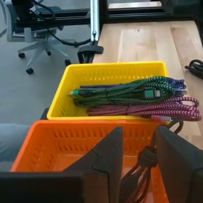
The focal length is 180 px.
Input: State the distance between the gripper fingertips and the orange basket at (66, 147). Report lengths in mm. Tell me briefly.
Output: Roughly 151 mm.
Input: how far is the yellow basket at (109, 72) off the gripper centerline, left or right (mm)? Answer in a sentence.
Output: That's 34 mm to the left.
Input: How far in front of the end effector tip, along its axis, is the yellow basket at (109, 72) (mm)? Tell me briefly.
Output: Around 189 mm to go.
